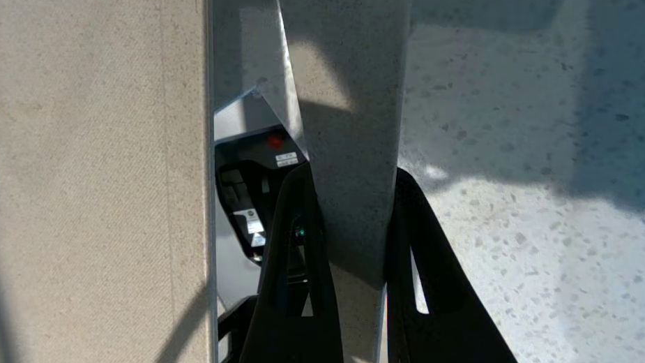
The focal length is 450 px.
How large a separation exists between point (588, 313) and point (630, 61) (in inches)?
4.37

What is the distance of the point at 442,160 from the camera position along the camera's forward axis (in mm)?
181

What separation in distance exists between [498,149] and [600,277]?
0.246 feet

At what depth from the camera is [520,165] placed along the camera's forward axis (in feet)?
0.582

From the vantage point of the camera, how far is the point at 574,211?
180 millimetres

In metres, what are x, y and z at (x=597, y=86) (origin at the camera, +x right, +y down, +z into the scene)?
(0.096, -0.033, 0.158)

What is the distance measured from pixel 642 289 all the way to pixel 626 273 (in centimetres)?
1.1

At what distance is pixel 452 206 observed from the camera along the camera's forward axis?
189 millimetres

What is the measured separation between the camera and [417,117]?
17.5cm

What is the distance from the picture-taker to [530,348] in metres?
0.214

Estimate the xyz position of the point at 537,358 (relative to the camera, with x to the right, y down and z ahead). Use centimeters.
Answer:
(10.3, 8.5, 21.4)

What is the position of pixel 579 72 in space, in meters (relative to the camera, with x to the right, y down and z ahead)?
(0.089, -0.038, 0.157)

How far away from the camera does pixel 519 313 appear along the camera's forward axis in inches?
8.17

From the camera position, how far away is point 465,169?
18.2 cm

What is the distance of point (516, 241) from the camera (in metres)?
0.192

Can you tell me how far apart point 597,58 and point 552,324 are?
120 mm

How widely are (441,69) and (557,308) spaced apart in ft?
0.401

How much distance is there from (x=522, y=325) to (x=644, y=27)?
0.438ft
